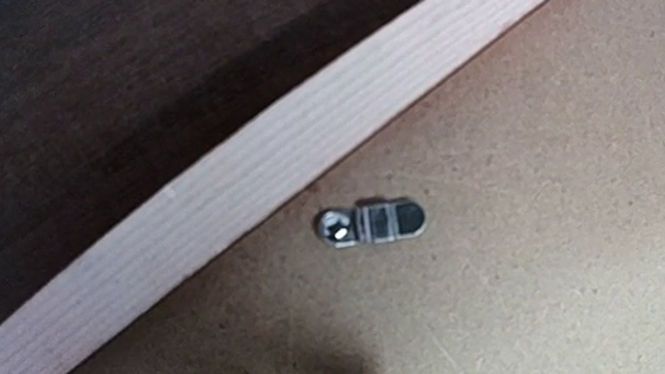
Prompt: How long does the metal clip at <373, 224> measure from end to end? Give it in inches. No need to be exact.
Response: 1

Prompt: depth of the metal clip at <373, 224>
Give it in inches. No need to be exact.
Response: 4

